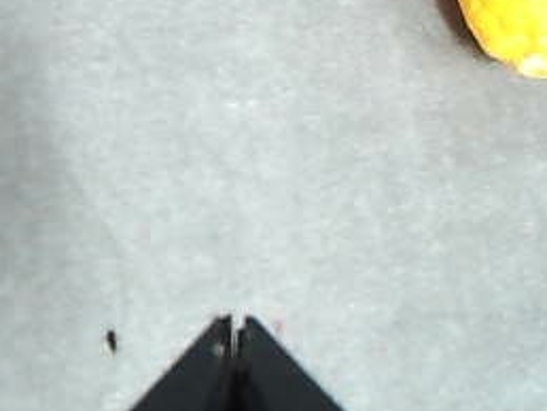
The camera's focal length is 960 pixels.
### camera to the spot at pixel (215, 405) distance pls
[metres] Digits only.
0.108

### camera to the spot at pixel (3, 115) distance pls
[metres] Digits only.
0.204

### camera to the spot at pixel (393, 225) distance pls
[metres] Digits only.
0.254

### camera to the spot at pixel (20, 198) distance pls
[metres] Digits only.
0.203

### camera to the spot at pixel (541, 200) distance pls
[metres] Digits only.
0.283

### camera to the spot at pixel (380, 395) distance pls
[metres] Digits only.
0.244

